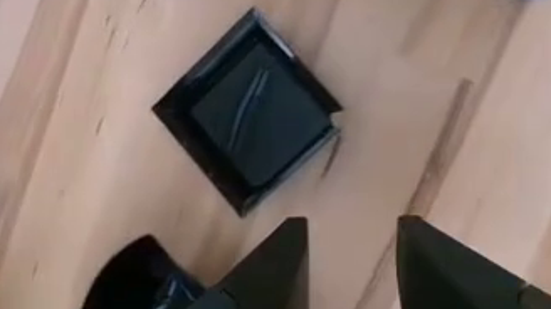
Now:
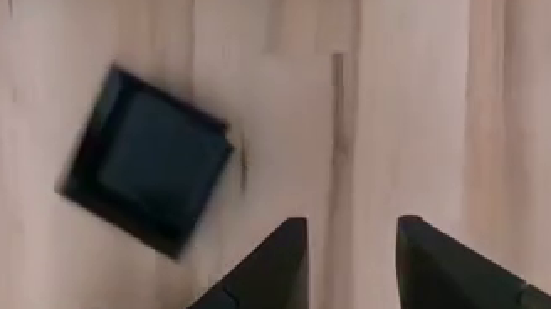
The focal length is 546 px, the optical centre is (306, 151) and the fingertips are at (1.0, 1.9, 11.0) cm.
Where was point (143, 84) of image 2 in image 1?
[269, 38]
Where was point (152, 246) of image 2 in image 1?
[221, 191]
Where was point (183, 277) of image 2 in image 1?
[238, 233]
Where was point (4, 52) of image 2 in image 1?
out of view
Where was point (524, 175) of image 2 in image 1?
out of view
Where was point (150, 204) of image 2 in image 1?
[232, 152]
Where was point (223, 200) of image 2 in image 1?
[302, 175]
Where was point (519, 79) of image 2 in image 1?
out of view
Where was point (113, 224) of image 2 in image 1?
[191, 157]
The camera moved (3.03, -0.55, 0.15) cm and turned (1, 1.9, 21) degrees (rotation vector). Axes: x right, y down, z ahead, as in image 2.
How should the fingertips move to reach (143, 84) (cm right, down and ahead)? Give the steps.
Match in image 1: (269, 38)
Lens distortion: small
Corrected for the turn = (269, 38) rotated by (-1, -1.9, -21) degrees = (215, 71)
Parallax in x = 215 - 143 = 72 px
Pixels from centre = 215 - 306 = -91 px
Depth = (focal length · move right - pixels from centre · move ahead) / parallax = (546 · 3.03 - (-91) · 0.15) / 72 = (1654.38 - (-13.65)) / 72 = 1668.03 / 72 = 23.2 cm
Right of the camera = (x - centre x) · depth / focal length = (143 - 306) · 23.2 / 546 = -6.9 cm
Down from the camera = (y - centre y) · depth / focal length = (84 - 151) · 23.2 / 546 = -2.8 cm
Offset = (right, down, depth) - fingertips = (-6.9, -2.8, 23.2) - (1.0, 1.9, 11.0) = (-7.9, -4.7, 12.2) cm
Would the fingertips close on that exact spot? no
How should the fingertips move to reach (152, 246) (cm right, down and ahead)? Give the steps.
Match in image 1: (221, 191)
Lens distortion: small
Corrected for the turn = (221, 191) rotated by (-1, -1.9, -21) degrees = (224, 232)
Parallax in x = 224 - 152 = 72 px
Pixels from centre = 224 - 306 = -82 px
Depth = (focal length · move right - pixels from centre · move ahead) / parallax = (546 · 3.03 - (-82) · 0.15) / 72 = (1654.38 - (-12.3)) / 72 = 1666.68 / 72 = 23.1 cm
Right of the camera = (x - centre x) · depth / focal length = (152 - 306) · 23.1 / 546 = -6.5 cm
Down from the camera = (y - centre y) · depth / focal length = (246 - 151) · 23.1 / 546 = 4.0 cm
Offset = (right, down, depth) - fingertips = (-6.5, 4.0, 23.1) - (1.0, 1.9, 11.0) = (-7.5, 2.1, 12.1) cm
Would the fingertips close on that exact spot? no
